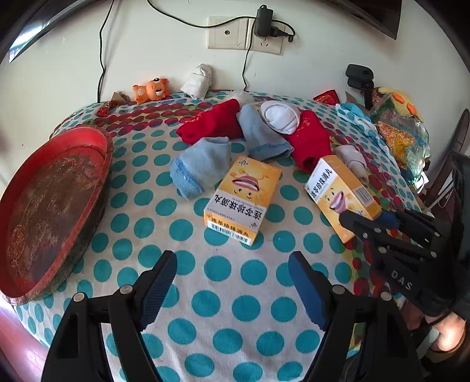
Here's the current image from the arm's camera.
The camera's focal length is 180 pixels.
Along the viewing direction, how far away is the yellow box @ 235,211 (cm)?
15.8 cm
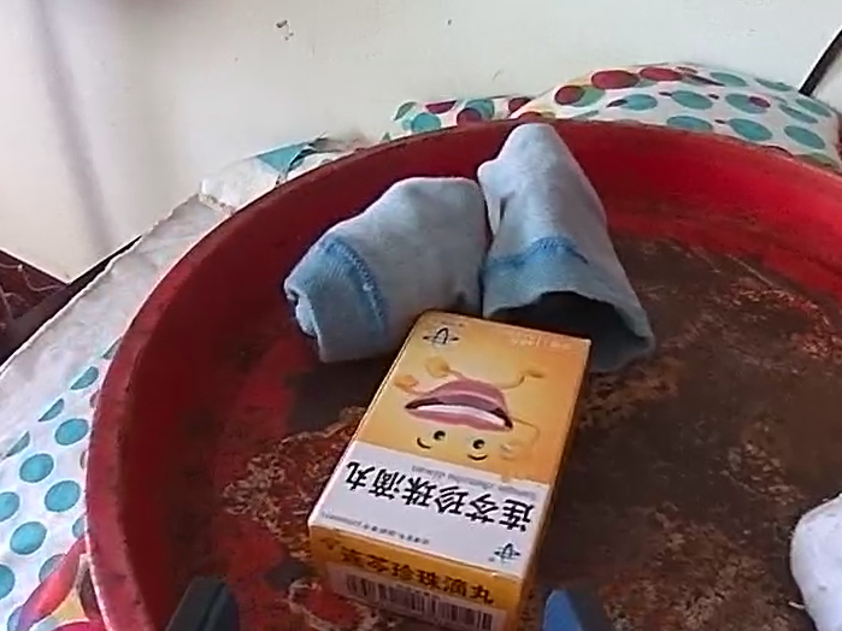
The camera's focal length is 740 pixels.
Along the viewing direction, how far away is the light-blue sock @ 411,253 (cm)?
21.7 cm
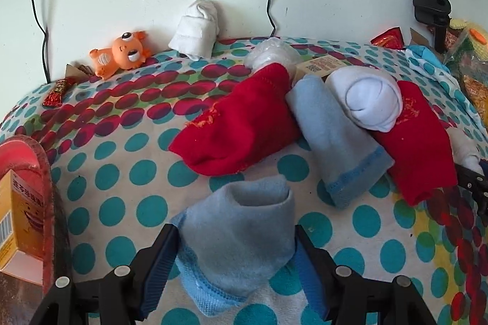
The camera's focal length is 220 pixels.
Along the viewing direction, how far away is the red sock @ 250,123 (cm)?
12.7 cm
